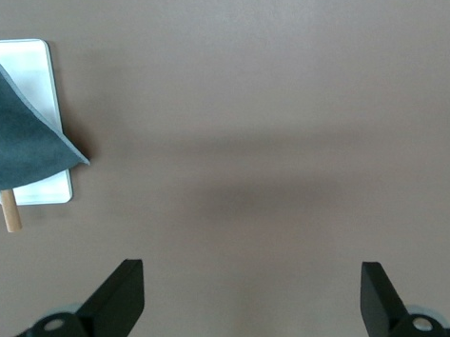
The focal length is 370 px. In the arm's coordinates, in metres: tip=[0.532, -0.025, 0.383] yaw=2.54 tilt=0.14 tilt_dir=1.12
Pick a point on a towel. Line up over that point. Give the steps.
Towel: pixel (18, 150)
Where the gripper would land: (265, 112)
Offset right in the picture ≈ -0.300 m
Offset up in the picture ≈ -0.022 m
Picture right, in the arm's axes = (cos(yaw), sin(yaw)) = (cos(2.54), sin(2.54)) = (-0.824, 0.566)
Picture up, in the arm's axes = (-sin(yaw), cos(yaw)) = (-0.566, -0.824)
Move = offset right · picture right + offset up · picture up = -0.300 · (-0.824, 0.566) + (-0.022) · (-0.566, -0.824) = (0.260, -0.152) m
Target = tip + move = (0.532, -0.025) + (0.260, -0.152) = (0.792, -0.177) m
Distance to move = √(0.260² + (-0.152)²) = 0.301 m
Already lined up (within 0.02 m)? 0.301 ≥ 0.02, so no
